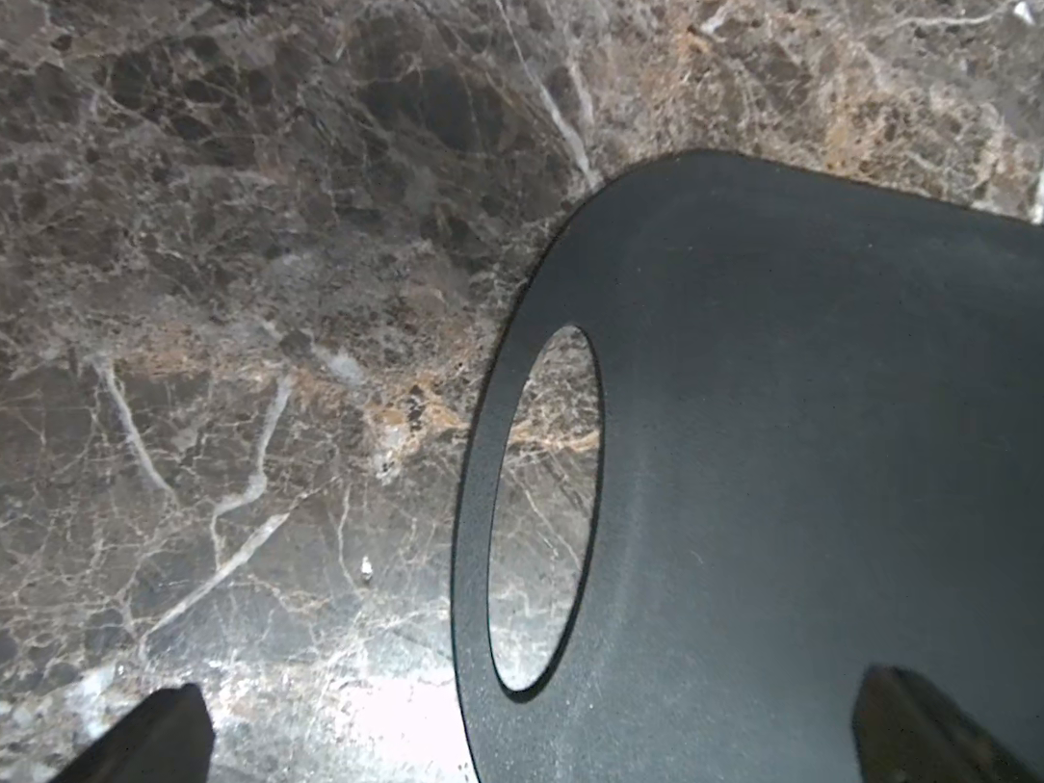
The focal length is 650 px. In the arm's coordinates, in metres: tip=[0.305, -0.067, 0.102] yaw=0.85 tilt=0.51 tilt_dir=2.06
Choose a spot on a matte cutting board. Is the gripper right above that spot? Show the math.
Matte cutting board: at (929, 405)
Where the gripper would land: (452, 541)
Gap right in the image ≈ 0.155 m
Gap up in the image ≈ 0.032 m
Image right, in the arm's axes = (cos(yaw), sin(yaw)) = (cos(0.85), sin(0.85)) = (0.660, 0.751)
Image up, in the arm's axes = (-sin(yaw), cos(yaw)) = (-0.751, 0.660)
Move = gap right × image right + gap up × image up = 0.155 × (0.660, 0.751) + 0.032 × (-0.751, 0.660) = (0.078, 0.138) m
New position = tip + move = (0.305, -0.067) + (0.078, 0.138) = (0.383, 0.071) m
Distance to move = √(0.078² + 0.138²) = 0.159 m
Lined up (within 0.02 m)? 0.159 ≥ 0.02, so no
